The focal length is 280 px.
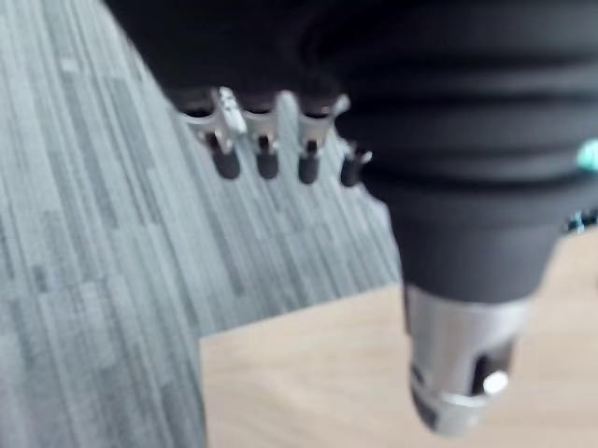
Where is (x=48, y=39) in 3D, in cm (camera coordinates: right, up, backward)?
(-56.8, 42.0, -61.3)

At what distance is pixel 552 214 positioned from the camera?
0.037 metres

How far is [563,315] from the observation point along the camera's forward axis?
4.91 inches

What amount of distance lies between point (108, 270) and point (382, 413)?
0.531 meters

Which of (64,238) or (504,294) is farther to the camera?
(64,238)

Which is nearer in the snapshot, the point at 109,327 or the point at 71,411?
the point at 71,411

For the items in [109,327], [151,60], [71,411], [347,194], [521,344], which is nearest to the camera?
[151,60]

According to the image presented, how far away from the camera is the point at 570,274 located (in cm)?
12.3

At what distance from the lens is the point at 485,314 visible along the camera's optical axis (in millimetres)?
44

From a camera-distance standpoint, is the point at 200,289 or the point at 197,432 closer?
the point at 197,432

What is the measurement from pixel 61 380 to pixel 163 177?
42.5cm

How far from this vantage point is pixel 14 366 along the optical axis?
0.403 meters

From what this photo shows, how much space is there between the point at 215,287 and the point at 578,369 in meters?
0.613

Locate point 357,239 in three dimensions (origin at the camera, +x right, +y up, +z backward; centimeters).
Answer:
(18.5, -3.2, -100.9)

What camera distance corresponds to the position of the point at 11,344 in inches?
16.13

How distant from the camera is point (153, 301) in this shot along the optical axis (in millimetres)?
550

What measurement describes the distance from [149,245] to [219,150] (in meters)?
0.522

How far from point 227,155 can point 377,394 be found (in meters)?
0.192

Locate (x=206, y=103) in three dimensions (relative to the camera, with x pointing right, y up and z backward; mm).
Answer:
(-37, 48, -106)

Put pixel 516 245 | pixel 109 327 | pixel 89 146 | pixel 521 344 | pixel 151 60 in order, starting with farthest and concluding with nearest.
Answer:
pixel 89 146, pixel 109 327, pixel 521 344, pixel 151 60, pixel 516 245

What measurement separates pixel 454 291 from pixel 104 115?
79.6 cm

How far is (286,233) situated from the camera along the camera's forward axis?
830mm

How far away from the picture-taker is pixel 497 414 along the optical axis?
144 millimetres
